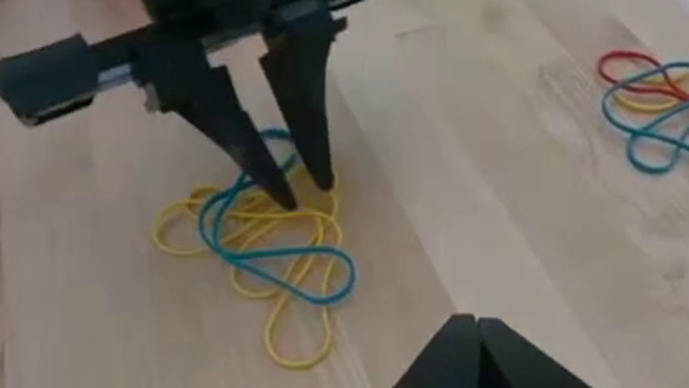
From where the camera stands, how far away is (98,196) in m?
0.320

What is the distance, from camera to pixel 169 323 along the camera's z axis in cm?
26.7

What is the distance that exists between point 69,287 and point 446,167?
0.620ft

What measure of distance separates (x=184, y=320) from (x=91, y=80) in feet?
0.346

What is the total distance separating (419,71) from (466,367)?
11.57 inches

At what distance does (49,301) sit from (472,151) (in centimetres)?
21.5

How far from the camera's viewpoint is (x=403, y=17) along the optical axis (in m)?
0.391

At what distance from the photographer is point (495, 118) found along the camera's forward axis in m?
0.325

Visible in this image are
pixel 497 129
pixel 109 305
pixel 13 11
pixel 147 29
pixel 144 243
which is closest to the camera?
pixel 147 29

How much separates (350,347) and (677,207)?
17.4cm

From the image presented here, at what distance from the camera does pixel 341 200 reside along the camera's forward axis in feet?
0.984

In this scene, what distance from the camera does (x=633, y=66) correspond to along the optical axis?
339mm

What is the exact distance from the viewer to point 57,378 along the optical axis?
25.7 centimetres

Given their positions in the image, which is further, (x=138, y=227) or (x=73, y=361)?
(x=138, y=227)

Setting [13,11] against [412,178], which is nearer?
[412,178]

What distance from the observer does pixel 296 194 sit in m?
0.305

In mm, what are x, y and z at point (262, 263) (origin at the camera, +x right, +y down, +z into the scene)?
(-38, 33, 281)

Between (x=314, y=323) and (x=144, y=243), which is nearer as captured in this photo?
(x=314, y=323)

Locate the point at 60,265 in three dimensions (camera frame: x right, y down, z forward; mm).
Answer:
(-132, 34, 295)

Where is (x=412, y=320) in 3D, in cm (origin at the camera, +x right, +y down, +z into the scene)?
(3.0, 5.5, 25.3)

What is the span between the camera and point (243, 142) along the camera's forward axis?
0.268 meters

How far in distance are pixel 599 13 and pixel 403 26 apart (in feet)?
0.423

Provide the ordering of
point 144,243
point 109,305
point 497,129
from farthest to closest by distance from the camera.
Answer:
point 497,129, point 144,243, point 109,305
